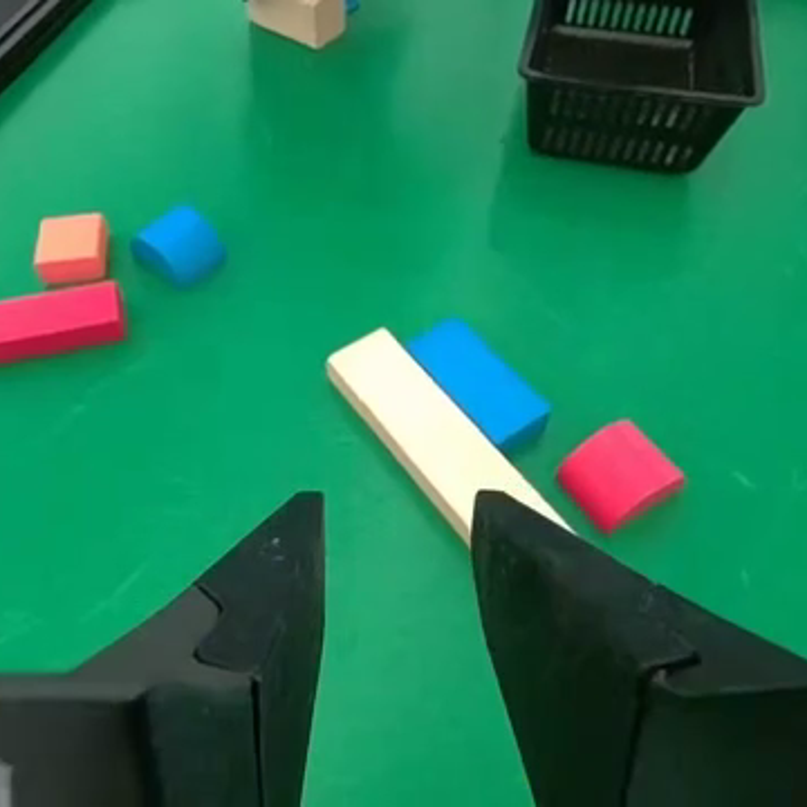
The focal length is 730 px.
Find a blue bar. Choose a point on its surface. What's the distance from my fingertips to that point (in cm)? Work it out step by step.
Where the fingertips would meet: at (398, 537), depth ≈ 11.0 cm
Blue bar: at (478, 379), depth ≈ 29.1 cm
Forward = object depth − fingertip depth = 29.1 − 11.0 = 18.1 cm
Right of the fingertips ≈ 4.9 cm
Down from the fingertips ≈ -3.1 cm
Distance = √(forward² + right² + down²) = √(18.1² + 4.9² + (-3.1)²) = 19.0 cm
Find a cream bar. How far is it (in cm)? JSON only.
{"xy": [424, 427], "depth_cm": 27.8}
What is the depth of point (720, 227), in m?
0.352
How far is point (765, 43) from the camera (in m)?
0.437
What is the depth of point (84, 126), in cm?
42.1
